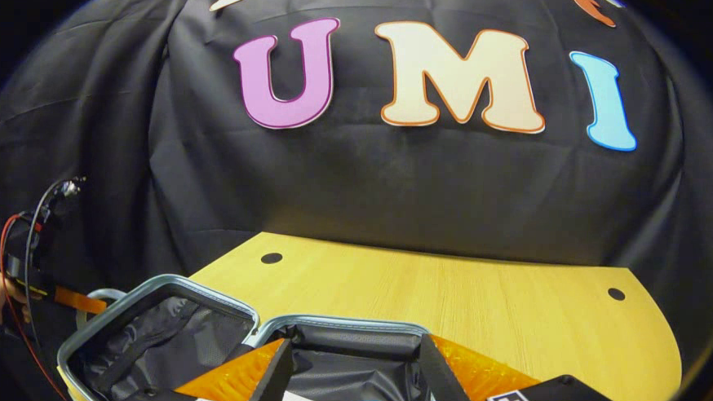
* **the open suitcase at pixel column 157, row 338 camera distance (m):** 0.271
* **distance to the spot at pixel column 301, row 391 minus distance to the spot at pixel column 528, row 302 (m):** -0.168
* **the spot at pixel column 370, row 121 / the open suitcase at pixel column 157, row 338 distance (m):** 0.638
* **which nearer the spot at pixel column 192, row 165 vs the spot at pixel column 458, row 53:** spot at pixel column 458, row 53
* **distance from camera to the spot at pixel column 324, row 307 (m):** 0.442
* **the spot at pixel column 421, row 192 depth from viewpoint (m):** 0.590
